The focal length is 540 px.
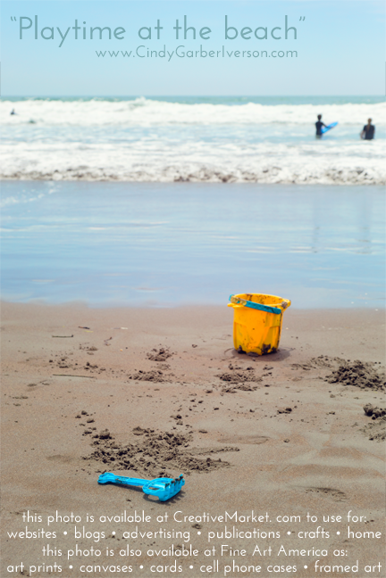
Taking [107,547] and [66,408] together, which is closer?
[107,547]

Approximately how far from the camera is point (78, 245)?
8047mm

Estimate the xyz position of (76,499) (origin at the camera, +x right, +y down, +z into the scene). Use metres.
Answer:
(-0.57, 1.03, 2.63)

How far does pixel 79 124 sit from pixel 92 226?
80.0ft

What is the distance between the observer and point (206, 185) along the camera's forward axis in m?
14.8

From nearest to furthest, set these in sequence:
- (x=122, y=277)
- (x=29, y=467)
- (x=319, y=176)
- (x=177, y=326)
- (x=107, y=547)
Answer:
(x=107, y=547) < (x=29, y=467) < (x=177, y=326) < (x=122, y=277) < (x=319, y=176)

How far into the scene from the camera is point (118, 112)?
128ft

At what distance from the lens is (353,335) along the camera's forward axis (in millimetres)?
5004

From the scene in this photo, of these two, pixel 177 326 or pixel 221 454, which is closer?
pixel 221 454

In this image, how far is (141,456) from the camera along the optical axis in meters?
3.02

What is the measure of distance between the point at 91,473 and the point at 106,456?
169 millimetres

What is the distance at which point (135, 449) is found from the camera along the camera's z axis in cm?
308

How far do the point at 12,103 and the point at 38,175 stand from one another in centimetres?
3228

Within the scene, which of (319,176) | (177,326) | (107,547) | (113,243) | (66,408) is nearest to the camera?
(107,547)

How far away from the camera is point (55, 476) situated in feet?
9.23

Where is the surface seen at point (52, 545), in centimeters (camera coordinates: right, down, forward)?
(-61, 111, 235)

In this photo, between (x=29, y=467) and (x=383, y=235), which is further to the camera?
(x=383, y=235)

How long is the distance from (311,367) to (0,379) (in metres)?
2.40

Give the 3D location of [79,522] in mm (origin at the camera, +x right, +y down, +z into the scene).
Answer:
(-520, 1066, 2473)

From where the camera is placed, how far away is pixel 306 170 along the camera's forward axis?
1611 cm

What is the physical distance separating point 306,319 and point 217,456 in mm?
2645

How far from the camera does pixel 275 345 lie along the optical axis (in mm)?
4633

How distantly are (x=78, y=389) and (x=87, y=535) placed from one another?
5.26 feet
